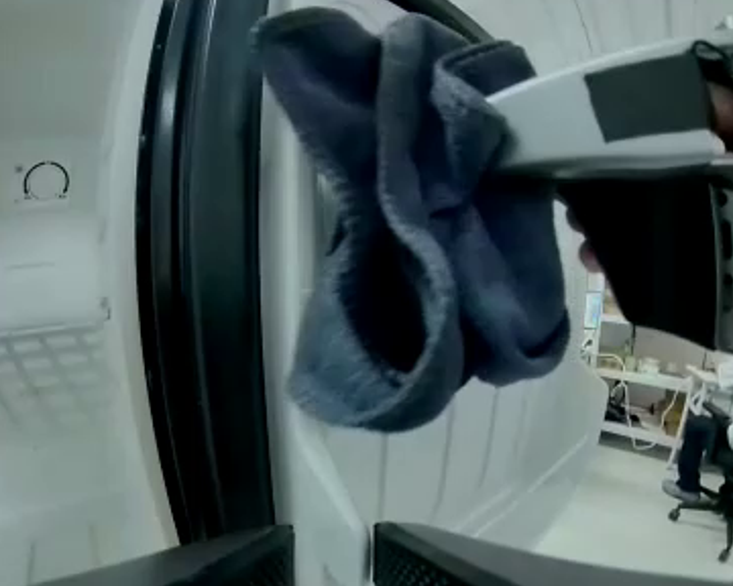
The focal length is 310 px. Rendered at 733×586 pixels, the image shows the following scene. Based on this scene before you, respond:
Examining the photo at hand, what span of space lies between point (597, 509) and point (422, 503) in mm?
1958

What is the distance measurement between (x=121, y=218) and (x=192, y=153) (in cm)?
5.7

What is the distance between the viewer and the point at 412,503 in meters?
0.17

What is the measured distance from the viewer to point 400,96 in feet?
0.32

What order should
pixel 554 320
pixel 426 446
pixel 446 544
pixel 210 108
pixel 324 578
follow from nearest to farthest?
pixel 446 544
pixel 324 578
pixel 210 108
pixel 554 320
pixel 426 446

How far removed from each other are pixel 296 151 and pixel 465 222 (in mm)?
63

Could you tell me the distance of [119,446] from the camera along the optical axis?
9.34 inches

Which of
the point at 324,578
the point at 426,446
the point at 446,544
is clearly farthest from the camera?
the point at 426,446

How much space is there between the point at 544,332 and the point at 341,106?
107 millimetres

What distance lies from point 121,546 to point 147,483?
0.16m

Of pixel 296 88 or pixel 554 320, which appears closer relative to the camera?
pixel 296 88

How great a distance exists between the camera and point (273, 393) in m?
0.11

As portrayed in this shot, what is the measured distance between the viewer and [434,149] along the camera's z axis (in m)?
0.10

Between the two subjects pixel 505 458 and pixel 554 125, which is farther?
pixel 505 458

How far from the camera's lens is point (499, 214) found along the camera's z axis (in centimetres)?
11.5

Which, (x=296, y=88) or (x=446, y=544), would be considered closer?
(x=446, y=544)

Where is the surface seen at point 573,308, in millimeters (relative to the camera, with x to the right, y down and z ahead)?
(228, 7, 317)

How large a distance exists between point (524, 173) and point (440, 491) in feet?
0.66

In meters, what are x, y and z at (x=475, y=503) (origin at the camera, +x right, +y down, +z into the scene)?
(0.100, 0.174, 0.218)

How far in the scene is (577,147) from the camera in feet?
0.30

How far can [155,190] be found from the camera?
0.10 m

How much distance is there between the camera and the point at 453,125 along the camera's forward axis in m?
0.10

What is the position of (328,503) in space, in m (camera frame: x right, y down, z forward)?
(-0.012, 0.071, 0.088)
